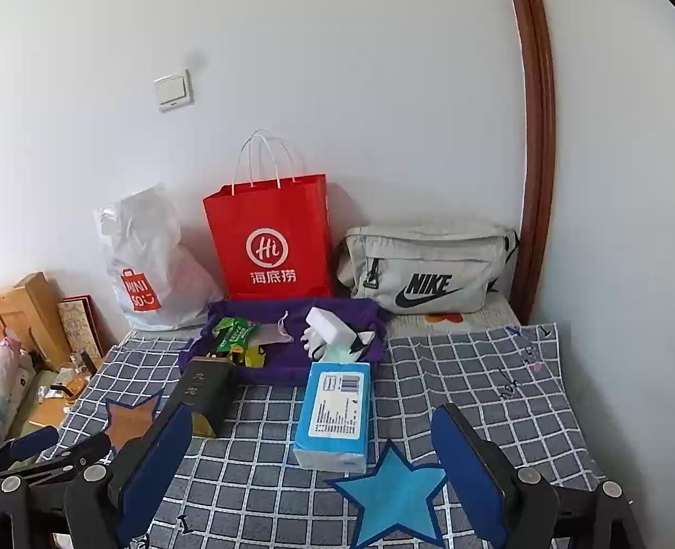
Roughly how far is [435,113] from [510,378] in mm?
547

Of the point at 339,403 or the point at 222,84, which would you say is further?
the point at 222,84

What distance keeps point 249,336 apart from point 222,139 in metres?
0.434

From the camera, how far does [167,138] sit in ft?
2.137

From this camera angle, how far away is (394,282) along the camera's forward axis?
0.651 meters

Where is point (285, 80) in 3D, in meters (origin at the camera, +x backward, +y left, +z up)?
(-0.609, 0.099, 0.416)

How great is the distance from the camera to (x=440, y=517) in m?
0.300

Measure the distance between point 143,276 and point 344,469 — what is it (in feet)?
1.685

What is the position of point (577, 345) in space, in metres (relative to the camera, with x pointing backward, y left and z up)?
(-0.554, -0.513, -0.129)

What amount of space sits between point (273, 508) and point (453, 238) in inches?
22.21

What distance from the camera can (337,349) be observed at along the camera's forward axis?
0.540 metres

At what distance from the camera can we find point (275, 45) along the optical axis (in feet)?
1.874

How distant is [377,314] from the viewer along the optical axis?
2.036 feet

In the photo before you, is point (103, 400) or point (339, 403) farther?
point (103, 400)

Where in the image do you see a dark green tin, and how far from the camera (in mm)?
(204,393), 433 mm

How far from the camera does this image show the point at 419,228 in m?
0.667

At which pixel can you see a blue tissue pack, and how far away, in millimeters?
[338,412], 401 millimeters

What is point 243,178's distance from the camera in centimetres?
70.3
